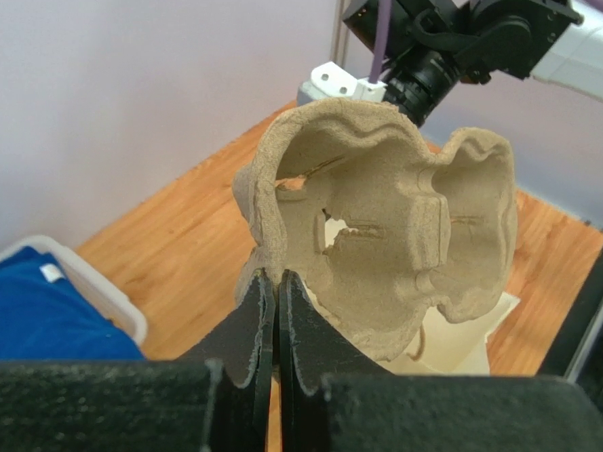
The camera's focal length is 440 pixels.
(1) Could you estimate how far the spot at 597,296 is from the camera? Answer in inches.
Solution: 30.2 inches.
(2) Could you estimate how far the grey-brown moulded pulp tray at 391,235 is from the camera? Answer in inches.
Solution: 7.0 inches.
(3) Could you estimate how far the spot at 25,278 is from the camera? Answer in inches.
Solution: 23.1 inches.
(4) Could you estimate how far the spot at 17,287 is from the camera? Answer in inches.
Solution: 22.7 inches.
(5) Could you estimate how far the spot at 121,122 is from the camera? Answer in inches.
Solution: 27.3 inches.
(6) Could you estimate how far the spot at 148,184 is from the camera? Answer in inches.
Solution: 32.4 inches.
